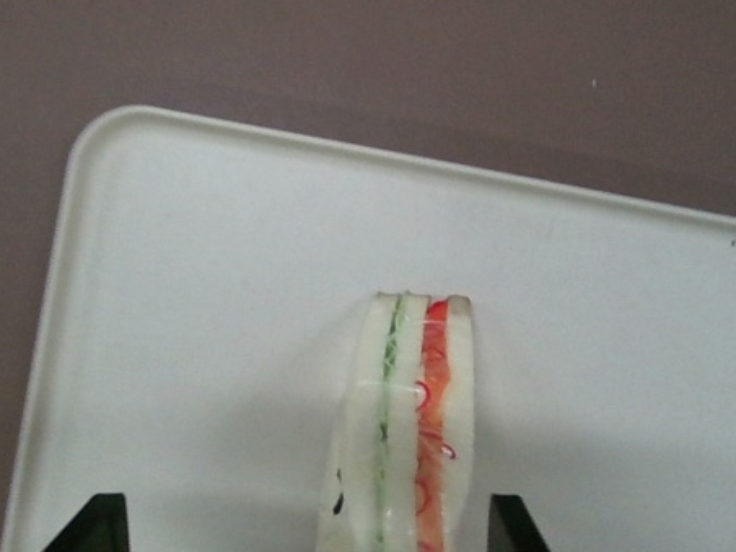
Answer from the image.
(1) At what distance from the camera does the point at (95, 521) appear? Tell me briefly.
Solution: Around 130 mm.
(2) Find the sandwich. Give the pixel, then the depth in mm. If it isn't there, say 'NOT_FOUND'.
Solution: (398, 458), 245 mm
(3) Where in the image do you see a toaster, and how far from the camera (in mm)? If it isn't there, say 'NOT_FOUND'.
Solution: NOT_FOUND
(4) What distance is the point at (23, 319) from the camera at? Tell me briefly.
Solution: Roughly 308 mm from the viewpoint.
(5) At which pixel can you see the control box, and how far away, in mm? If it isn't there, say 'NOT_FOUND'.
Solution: NOT_FOUND
